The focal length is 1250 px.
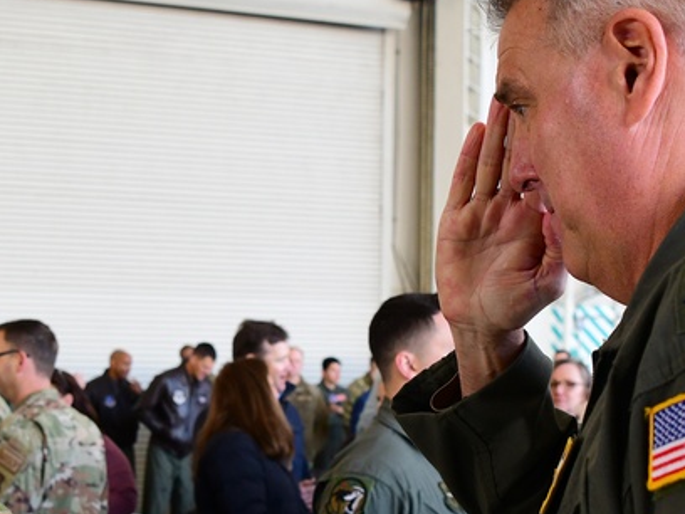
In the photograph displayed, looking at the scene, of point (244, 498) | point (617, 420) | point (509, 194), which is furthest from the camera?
point (244, 498)

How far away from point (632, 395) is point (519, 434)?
50cm

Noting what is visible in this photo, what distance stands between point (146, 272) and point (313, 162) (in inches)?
66.4

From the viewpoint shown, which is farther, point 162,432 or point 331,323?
point 331,323

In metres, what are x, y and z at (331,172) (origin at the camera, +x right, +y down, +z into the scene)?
(-0.09, -0.70, 10.52)

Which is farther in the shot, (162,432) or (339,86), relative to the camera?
(339,86)

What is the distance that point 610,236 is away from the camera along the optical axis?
3.79ft

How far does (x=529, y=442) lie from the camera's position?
1.48m

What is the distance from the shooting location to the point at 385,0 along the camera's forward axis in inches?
407

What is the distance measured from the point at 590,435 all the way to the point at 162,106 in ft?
30.3

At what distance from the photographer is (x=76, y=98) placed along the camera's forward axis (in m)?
9.80

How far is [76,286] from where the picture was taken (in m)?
9.71

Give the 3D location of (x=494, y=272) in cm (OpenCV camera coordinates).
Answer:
(18, 2, 147)

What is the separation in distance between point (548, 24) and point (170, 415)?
7.48 m

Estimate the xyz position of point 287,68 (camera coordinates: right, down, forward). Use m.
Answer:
(-0.45, -1.53, 10.39)

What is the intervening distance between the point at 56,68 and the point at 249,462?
6.15 metres

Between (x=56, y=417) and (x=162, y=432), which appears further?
(x=162, y=432)

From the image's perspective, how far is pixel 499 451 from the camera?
150cm

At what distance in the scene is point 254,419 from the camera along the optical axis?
14.4 feet

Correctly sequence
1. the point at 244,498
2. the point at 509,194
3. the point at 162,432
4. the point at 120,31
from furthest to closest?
the point at 120,31 > the point at 162,432 > the point at 244,498 > the point at 509,194

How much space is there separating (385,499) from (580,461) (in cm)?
204

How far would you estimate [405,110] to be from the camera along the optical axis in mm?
10712

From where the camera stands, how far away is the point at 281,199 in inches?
408
